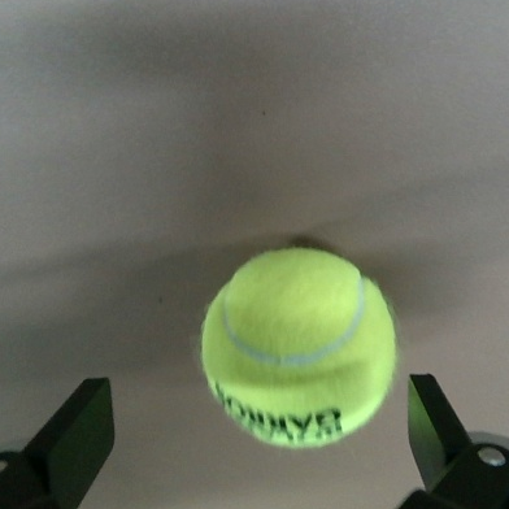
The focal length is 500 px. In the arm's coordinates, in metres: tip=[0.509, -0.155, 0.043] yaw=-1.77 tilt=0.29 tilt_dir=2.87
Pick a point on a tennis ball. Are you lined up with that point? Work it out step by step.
Tennis ball: at (297, 331)
Spot straight below the gripper: (260, 386)
Error right in the picture ≈ 0.012 m
Error up in the picture ≈ 0.022 m
Picture right, in the arm's axes = (cos(yaw), sin(yaw)) = (cos(-1.77), sin(-1.77)) = (-0.198, -0.980)
Picture up, in the arm's axes = (-sin(yaw), cos(yaw)) = (0.980, -0.198)
Move = error right × picture right + error up × picture up = 0.012 × (-0.198, -0.980) + 0.022 × (0.980, -0.198) = (0.019, -0.016) m
Target = tip + move = (0.509, -0.155) + (0.019, -0.016) = (0.528, -0.171) m
Distance to move = √(0.019² + (-0.016)²) = 0.025 m
Lined up (within 0.02 m)? 0.025 ≥ 0.02, so no
